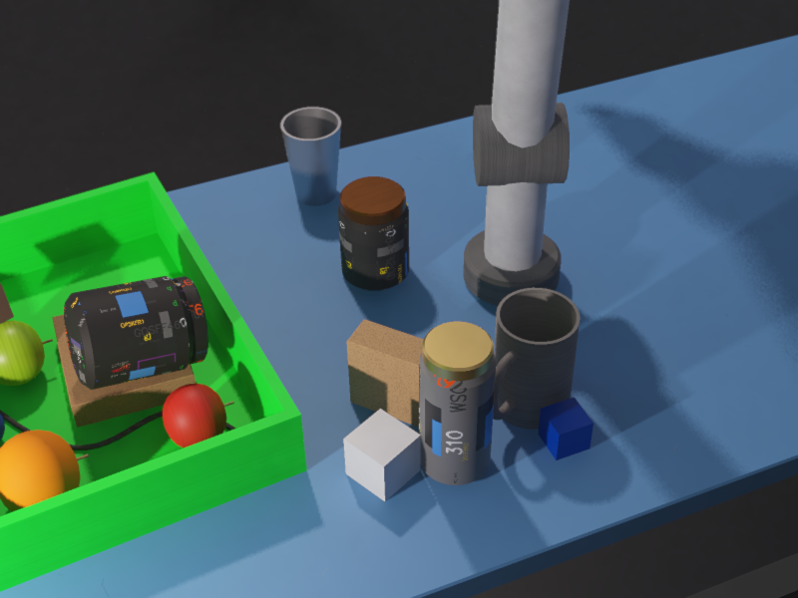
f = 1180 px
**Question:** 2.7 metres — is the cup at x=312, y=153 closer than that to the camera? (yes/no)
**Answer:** yes

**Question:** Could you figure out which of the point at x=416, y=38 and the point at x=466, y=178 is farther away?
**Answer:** point at x=416, y=38

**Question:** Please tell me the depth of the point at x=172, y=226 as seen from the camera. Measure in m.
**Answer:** 1.220

